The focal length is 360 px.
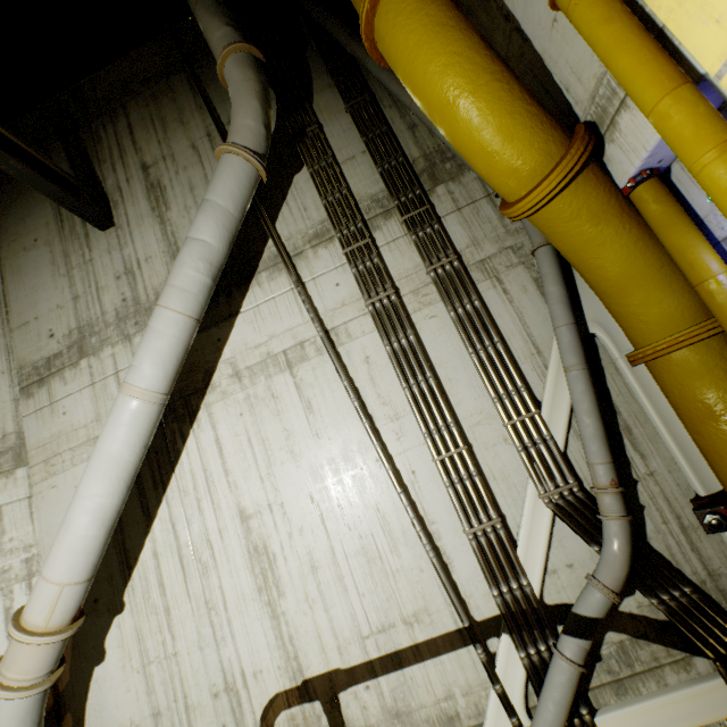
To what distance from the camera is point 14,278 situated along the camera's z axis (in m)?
6.35

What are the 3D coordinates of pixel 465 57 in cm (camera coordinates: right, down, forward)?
(88, -265, 314)

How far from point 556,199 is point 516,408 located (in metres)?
2.27

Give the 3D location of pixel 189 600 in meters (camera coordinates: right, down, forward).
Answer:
(-2.22, 3.02, 4.64)

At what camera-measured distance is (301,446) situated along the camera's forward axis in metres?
4.75

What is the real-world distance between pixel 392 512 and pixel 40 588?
3.72 metres

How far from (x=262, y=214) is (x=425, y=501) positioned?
4.61m

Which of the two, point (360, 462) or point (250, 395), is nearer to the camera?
point (360, 462)

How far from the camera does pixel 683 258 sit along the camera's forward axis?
124 inches

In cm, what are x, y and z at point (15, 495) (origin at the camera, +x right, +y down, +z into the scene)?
(-510, 194, 532)

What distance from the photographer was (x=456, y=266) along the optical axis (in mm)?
4691

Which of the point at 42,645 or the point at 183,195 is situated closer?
the point at 42,645

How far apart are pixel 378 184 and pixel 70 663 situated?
7732 millimetres

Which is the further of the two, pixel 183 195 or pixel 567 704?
pixel 183 195

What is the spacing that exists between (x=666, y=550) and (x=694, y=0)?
181 inches

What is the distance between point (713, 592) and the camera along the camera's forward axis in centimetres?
364

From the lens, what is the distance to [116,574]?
16.1 feet

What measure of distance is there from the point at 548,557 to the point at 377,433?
230 centimetres

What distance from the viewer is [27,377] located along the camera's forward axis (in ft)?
19.2

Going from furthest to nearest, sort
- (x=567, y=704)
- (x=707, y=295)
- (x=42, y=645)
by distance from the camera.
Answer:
(x=42, y=645) > (x=567, y=704) > (x=707, y=295)

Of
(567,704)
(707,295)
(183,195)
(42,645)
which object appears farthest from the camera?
(183,195)

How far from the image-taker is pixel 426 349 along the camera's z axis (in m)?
4.69

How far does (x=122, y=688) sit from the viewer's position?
4.58m
